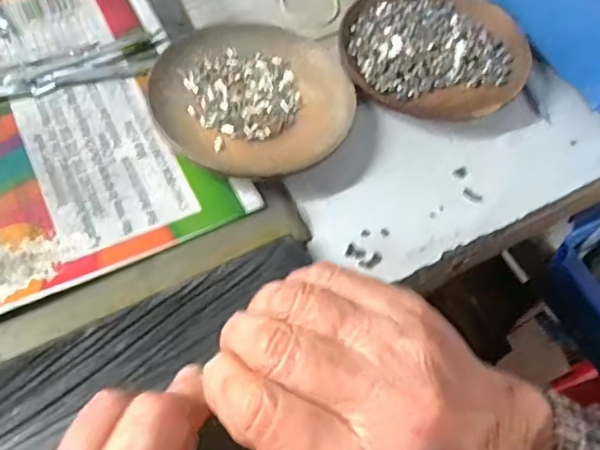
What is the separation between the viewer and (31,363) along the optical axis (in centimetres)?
24.2

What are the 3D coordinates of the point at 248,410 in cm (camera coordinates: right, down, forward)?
(-1.5, 5.4, 16.2)

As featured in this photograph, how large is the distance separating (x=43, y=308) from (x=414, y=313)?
0.176 meters

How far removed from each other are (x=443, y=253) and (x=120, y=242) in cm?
16.6

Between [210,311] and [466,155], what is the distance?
17.4cm

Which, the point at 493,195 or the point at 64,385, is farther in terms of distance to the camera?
the point at 493,195

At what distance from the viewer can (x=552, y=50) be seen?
35.8 centimetres

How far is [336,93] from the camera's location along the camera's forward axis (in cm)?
33.2

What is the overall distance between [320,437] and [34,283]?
0.573 feet

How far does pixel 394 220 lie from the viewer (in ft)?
0.999

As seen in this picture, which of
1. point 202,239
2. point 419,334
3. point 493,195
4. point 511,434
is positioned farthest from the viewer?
point 493,195

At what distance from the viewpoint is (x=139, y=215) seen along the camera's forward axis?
29.2 cm

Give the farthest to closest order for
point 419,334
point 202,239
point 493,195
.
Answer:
point 493,195
point 202,239
point 419,334

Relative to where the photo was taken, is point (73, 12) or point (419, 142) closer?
point (419, 142)

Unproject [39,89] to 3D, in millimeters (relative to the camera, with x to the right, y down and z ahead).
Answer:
(-152, -79, 329)

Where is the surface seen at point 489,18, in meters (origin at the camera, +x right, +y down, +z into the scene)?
(0.124, -0.134, 0.372)

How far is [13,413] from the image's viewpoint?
9.22 inches

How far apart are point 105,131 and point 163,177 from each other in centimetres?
4.8

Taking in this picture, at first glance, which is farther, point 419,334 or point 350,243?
point 350,243

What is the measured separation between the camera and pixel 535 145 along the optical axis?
1.118 ft

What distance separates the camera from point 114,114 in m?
0.327

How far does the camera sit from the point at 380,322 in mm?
180

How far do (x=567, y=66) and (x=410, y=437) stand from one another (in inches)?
11.13
